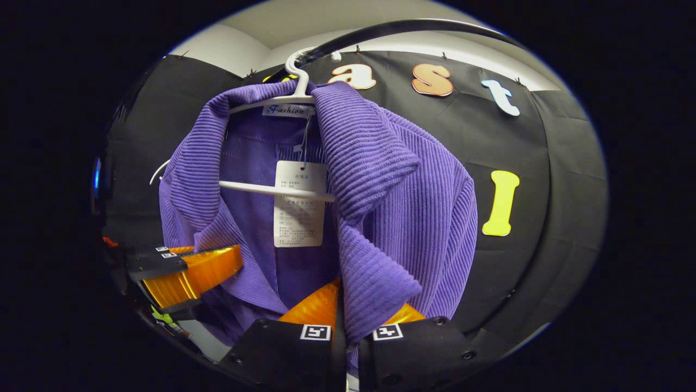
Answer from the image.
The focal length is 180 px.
For point (249, 87) versus point (379, 149), closer to the camera is point (379, 149).
For point (455, 276) versus point (373, 89), closer to the camera is point (455, 276).
For point (426, 215) versus point (294, 148), closer to the camera is point (426, 215).
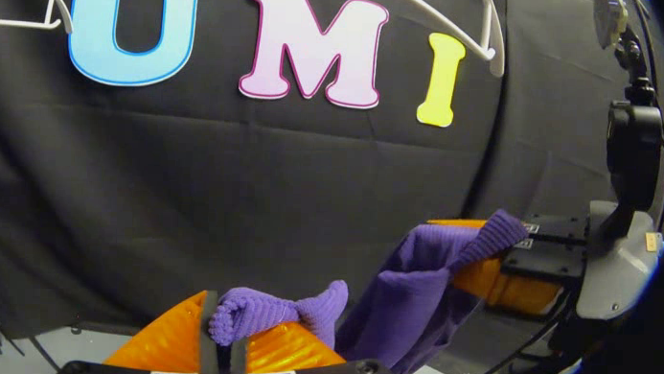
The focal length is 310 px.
For point (210, 101) versus point (395, 177), closer to the camera is point (210, 101).
For point (270, 264) versus point (102, 154), closer to the camera is point (102, 154).
For point (339, 82) versus point (371, 236), closer to the camera is point (339, 82).
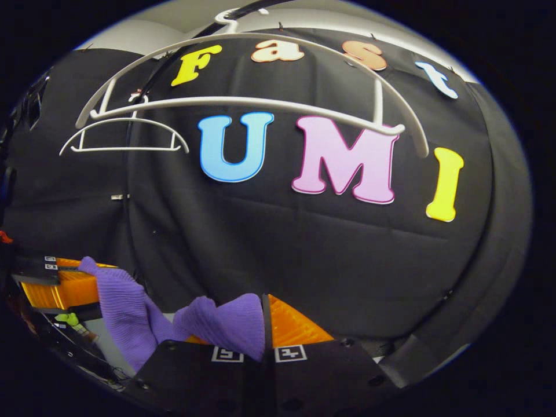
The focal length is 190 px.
For point (158, 186) versus point (304, 110), closer to the camera is point (304, 110).
For point (324, 165) versus point (267, 274), closer to the camera is point (324, 165).
